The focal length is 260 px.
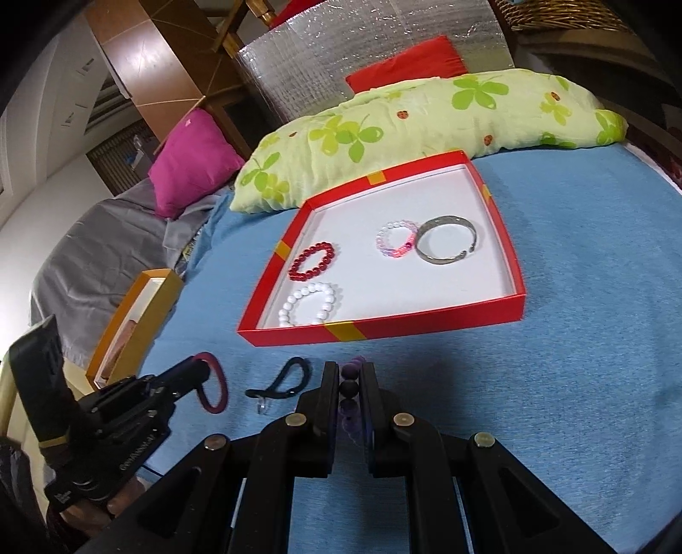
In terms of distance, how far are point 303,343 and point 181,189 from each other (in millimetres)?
824

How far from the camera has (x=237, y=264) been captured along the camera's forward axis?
0.46 meters

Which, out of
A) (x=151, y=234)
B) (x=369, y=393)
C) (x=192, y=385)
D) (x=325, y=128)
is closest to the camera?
(x=369, y=393)

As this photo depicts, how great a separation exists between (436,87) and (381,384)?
1.484ft

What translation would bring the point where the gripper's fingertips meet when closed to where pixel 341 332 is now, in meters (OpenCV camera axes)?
(-0.004, -0.011, 0.083)

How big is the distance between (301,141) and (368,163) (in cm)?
15.7

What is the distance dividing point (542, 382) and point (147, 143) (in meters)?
5.13

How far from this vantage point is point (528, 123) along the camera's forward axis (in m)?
0.25

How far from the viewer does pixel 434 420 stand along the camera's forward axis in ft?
0.49

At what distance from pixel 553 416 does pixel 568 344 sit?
52 millimetres

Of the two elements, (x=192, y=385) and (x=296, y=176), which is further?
(x=296, y=176)

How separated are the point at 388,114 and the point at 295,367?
410 mm

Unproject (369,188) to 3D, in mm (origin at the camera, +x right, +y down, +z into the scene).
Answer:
(37, -173, 376)

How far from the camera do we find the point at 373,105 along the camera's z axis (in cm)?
37.7

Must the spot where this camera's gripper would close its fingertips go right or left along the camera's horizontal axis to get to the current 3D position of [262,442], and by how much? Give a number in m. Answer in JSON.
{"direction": "left", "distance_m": 0.024}

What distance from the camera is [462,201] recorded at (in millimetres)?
268

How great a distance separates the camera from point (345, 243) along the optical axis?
1.039 ft

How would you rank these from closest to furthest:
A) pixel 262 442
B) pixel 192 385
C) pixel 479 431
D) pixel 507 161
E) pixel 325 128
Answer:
pixel 262 442 < pixel 479 431 < pixel 192 385 < pixel 507 161 < pixel 325 128

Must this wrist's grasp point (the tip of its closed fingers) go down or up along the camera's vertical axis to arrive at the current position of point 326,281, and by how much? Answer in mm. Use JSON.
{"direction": "up", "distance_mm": 58}

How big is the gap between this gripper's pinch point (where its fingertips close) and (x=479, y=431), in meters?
0.09

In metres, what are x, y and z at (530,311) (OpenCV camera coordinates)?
(0.137, 0.008, 0.159)

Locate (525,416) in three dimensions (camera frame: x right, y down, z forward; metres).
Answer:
(0.109, 0.071, 0.121)

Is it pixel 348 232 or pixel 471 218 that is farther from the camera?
pixel 348 232

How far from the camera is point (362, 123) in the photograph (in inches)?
14.89

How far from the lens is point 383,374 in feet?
0.62

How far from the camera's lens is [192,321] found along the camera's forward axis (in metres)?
0.40

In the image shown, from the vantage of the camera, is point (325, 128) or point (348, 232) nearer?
point (348, 232)
